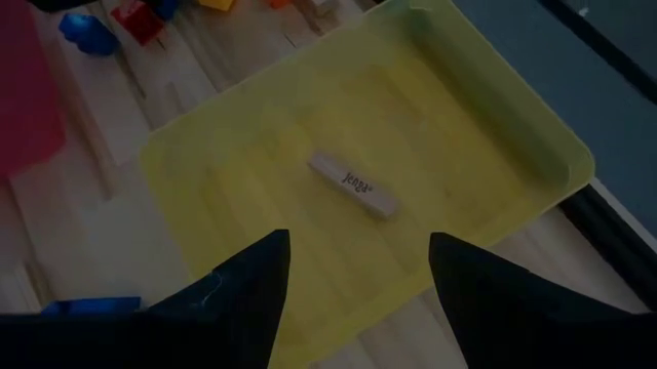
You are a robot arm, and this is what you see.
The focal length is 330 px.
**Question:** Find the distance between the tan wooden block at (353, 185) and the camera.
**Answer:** 0.253 m

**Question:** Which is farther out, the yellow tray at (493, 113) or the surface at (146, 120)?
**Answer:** The surface at (146, 120)

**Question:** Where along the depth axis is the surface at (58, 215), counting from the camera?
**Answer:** 0.295 m

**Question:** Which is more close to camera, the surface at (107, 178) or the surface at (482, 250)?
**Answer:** The surface at (482, 250)

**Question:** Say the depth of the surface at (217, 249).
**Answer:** 0.275 m

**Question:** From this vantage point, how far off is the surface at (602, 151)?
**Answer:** 1.117 m

